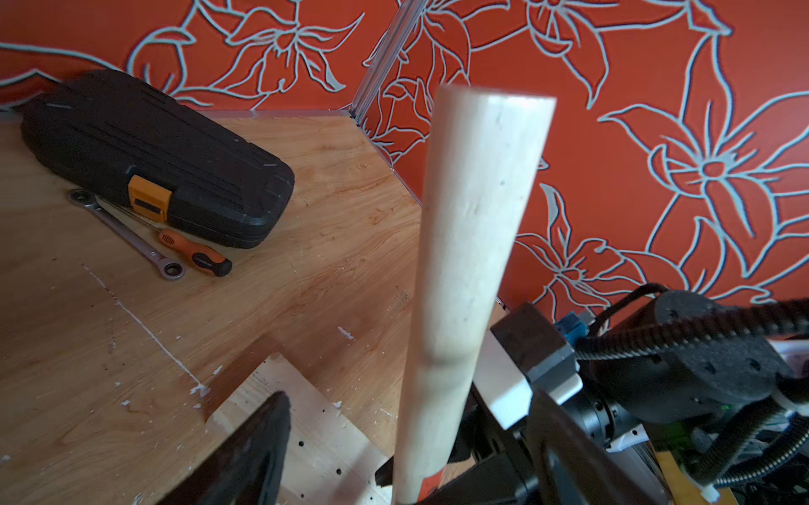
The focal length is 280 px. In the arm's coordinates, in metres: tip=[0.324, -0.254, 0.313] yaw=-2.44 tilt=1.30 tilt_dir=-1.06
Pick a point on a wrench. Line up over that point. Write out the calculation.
Wrench: at (82, 198)
Where the gripper would land: (239, 492)
Gap right in the image ≈ -0.257 m
Gap up in the image ≈ 0.229 m
Image right, in the arm's axes = (cos(yaw), sin(yaw)) = (cos(-2.44), sin(-2.44)) = (-0.764, -0.645)
Image up, in the arm's axes = (-sin(yaw), cos(yaw)) = (0.645, -0.764)
Move = gap right × image right + gap up × image up = -0.257 × (-0.764, -0.645) + 0.229 × (0.645, -0.764) = (0.344, -0.009) m
Target = tip + move = (0.324, -0.254) + (0.344, -0.009) = (0.668, -0.263) m
Length of the move = √(0.344² + (-0.009)²) = 0.344 m
Lined up to begin with (within 0.02 m)? 0.344 ≥ 0.02, so no
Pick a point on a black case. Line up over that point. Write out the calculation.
Black case: at (105, 130)
Where the gripper would land: (239, 492)
Gap right in the image ≈ -0.254 m
Gap up in the image ≈ 0.267 m
Image right, in the arm's axes = (cos(yaw), sin(yaw)) = (cos(-2.44), sin(-2.44)) = (-0.764, -0.645)
Image up, in the arm's axes = (-sin(yaw), cos(yaw)) = (0.645, -0.764)
Move = gap right × image right + gap up × image up = -0.254 × (-0.764, -0.645) + 0.267 × (0.645, -0.764) = (0.366, -0.040) m
Target = tip + move = (0.324, -0.254) + (0.366, -0.040) = (0.690, -0.294) m
Length of the move = √(0.366² + (-0.040)²) = 0.368 m
Lined up to begin with (within 0.02 m)? 0.368 ≥ 0.02, so no
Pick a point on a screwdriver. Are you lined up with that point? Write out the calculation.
Screwdriver: at (209, 261)
Where the gripper would land: (239, 492)
Gap right in the image ≈ -0.116 m
Gap up in the image ≈ 0.195 m
Image right, in the arm's axes = (cos(yaw), sin(yaw)) = (cos(-2.44), sin(-2.44)) = (-0.764, -0.645)
Image up, in the arm's axes = (-sin(yaw), cos(yaw)) = (0.645, -0.764)
Move = gap right × image right + gap up × image up = -0.116 × (-0.764, -0.645) + 0.195 × (0.645, -0.764) = (0.214, -0.074) m
Target = tip + move = (0.324, -0.254) + (0.214, -0.074) = (0.538, -0.328) m
Length of the move = √(0.214² + (-0.074)²) = 0.226 m
Lined up (within 0.02 m)? 0.226 ≥ 0.02, so no
